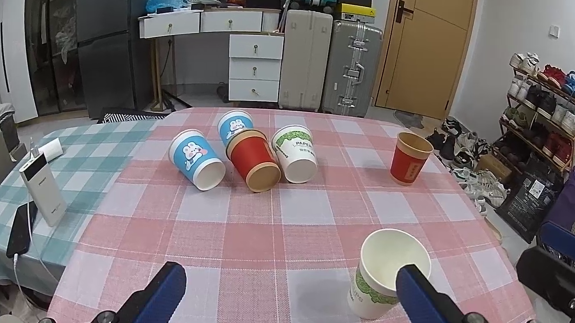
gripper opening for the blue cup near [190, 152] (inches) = 2
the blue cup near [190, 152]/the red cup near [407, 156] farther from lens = red cup
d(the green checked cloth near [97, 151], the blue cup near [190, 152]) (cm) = 49
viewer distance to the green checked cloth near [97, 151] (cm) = 59
